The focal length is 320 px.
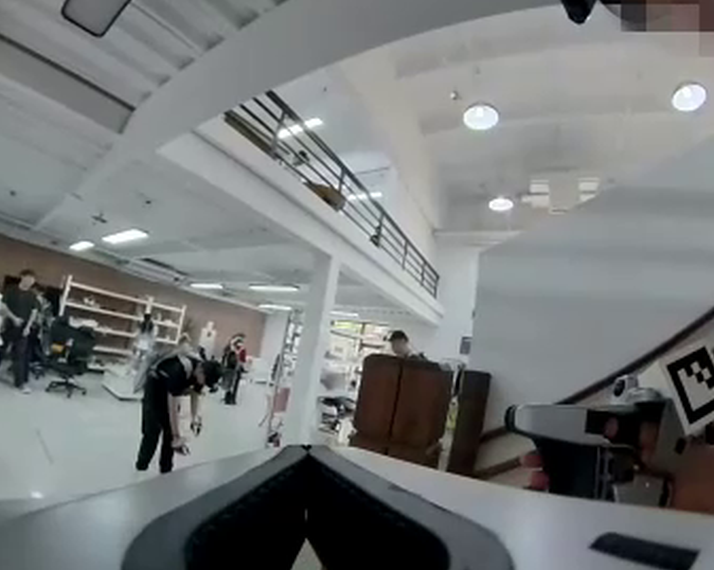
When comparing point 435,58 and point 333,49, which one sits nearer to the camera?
point 333,49

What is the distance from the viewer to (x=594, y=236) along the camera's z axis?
1765mm

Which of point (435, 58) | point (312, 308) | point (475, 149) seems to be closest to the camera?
point (312, 308)

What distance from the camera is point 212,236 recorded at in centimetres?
443.4

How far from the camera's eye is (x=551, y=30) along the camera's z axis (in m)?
3.66

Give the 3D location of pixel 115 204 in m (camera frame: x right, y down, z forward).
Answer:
(-3.117, -1.086, 3.400)

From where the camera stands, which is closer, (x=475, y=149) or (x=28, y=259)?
(x=28, y=259)

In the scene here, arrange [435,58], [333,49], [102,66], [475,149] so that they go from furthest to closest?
1. [475,149]
2. [435,58]
3. [102,66]
4. [333,49]

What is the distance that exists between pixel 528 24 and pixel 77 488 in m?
7.48

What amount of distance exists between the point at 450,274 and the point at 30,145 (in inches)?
336.81

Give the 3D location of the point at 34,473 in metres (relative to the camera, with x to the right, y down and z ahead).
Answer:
(-2.651, 1.642, 1.641)

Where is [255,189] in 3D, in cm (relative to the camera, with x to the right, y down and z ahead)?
(-91.0, -88.0, 275.0)

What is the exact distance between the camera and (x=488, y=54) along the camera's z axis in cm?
436.4

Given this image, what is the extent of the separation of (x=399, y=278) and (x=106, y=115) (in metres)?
4.85

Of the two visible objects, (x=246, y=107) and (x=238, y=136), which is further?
(x=246, y=107)

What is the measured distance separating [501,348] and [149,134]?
2.60 meters

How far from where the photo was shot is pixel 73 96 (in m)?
1.38

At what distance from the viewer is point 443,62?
4.69m

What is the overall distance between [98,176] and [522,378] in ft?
12.46

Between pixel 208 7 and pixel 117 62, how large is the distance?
0.77 m

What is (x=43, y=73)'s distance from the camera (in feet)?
3.87

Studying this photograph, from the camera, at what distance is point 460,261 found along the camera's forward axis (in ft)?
27.55

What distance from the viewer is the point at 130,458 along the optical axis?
105.19 inches
